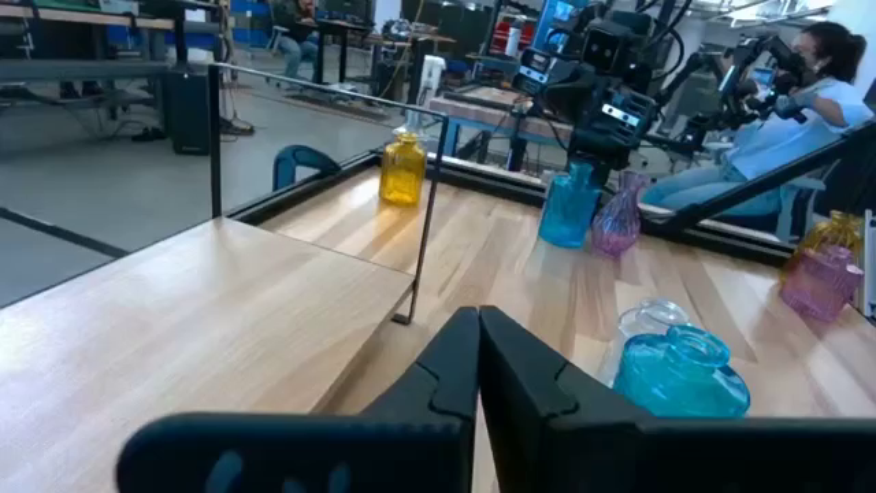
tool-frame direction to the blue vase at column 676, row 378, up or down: down
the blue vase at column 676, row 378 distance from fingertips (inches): 7
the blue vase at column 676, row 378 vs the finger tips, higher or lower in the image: lower
